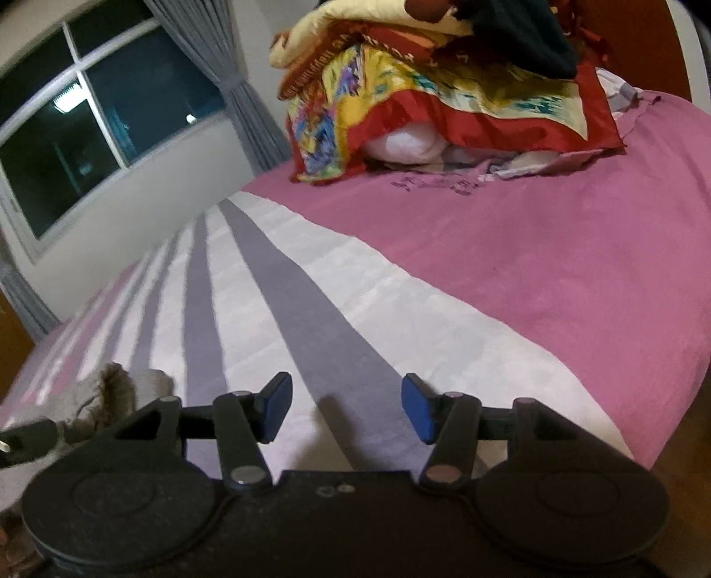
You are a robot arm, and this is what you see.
1. Distance from camera to pixel x=137, y=226: does it exceed 100 centimetres?
Yes.
2. Estimate the camera's range to pixel x=319, y=69. A rough figure will do. Write numbers in words.
Fifty-six centimetres.
3. How far does pixel x=466, y=118 lie from the point of view of this shot? A rough figure will do. Write numbers in words.
Forty centimetres.
